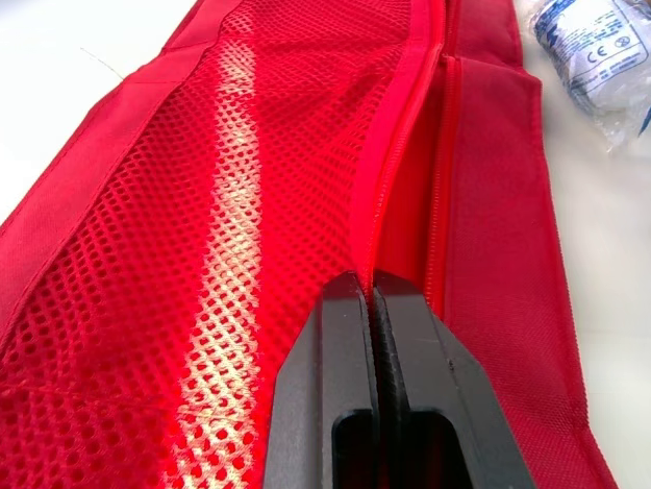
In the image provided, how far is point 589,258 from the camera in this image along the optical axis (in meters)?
0.141

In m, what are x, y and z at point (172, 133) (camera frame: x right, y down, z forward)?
(-0.058, -0.042, 0.153)

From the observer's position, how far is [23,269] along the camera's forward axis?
12.3 centimetres

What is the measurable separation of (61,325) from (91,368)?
17mm

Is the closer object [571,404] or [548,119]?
[571,404]

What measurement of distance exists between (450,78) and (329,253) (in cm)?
9.8

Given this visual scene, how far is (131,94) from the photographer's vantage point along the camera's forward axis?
0.597 ft

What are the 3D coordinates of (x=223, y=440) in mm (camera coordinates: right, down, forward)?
(-22, 43, 89)

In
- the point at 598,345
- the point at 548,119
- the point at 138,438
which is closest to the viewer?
the point at 138,438

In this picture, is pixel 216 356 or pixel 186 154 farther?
pixel 186 154

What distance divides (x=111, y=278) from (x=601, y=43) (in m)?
0.216

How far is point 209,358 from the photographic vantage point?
10.2 cm

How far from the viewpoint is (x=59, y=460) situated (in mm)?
90

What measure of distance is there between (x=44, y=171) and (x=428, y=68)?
0.157 meters

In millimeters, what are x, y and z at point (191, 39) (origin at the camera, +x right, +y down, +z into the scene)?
(-68, -103, 203)

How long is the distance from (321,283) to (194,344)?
3.7 cm

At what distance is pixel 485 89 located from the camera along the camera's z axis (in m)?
0.169

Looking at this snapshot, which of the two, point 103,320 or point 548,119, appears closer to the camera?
point 103,320

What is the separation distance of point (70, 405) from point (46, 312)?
0.093ft

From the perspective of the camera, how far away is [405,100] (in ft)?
0.450

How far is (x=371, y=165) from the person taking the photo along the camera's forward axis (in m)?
0.119

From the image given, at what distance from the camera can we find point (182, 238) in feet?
0.418

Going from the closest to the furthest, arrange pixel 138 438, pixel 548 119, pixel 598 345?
pixel 138 438 < pixel 598 345 < pixel 548 119
